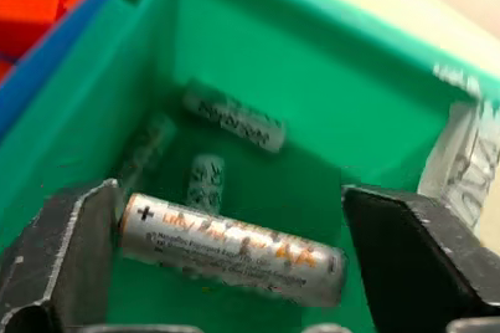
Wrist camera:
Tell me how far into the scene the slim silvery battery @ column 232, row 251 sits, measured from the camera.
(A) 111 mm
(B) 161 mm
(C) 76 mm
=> A
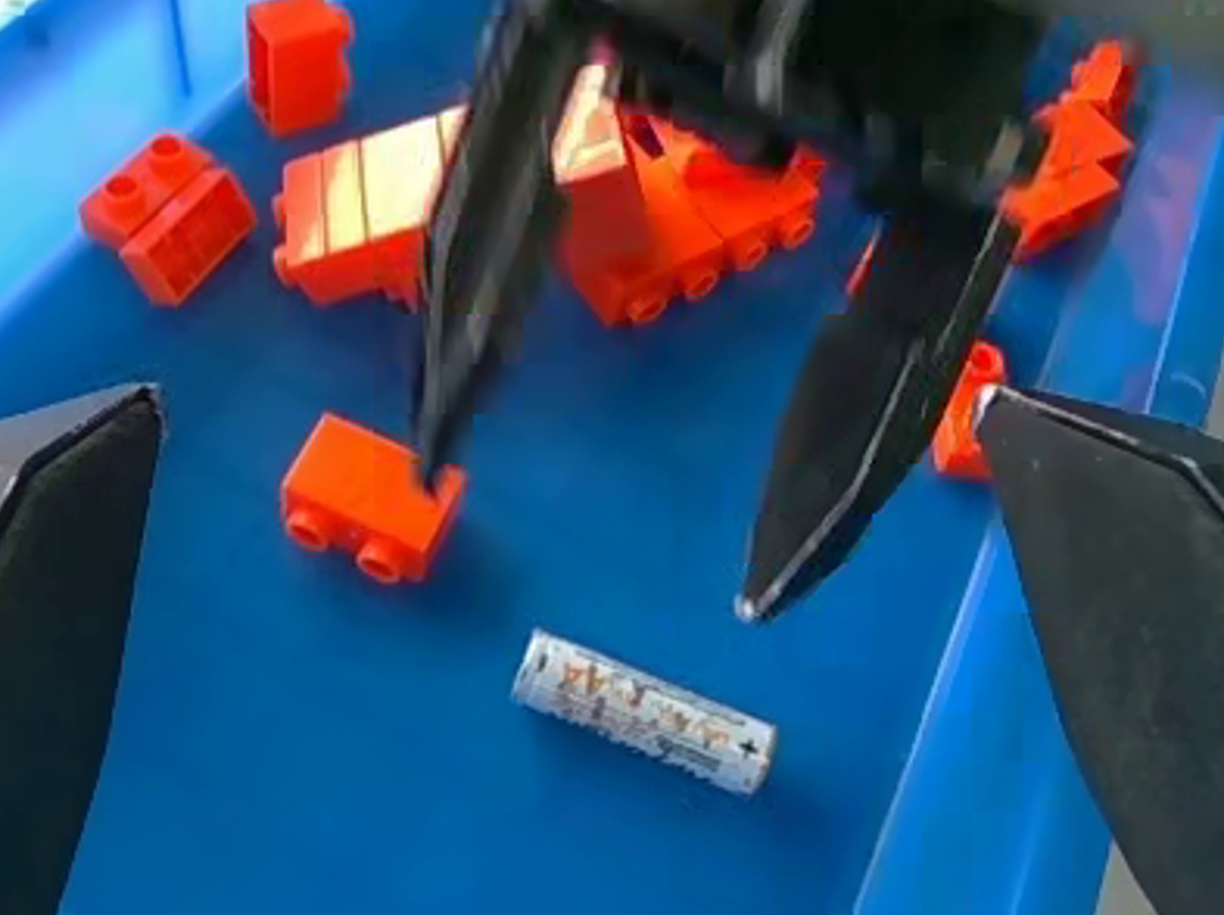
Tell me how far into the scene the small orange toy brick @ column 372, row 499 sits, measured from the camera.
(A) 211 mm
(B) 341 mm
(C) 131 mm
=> A
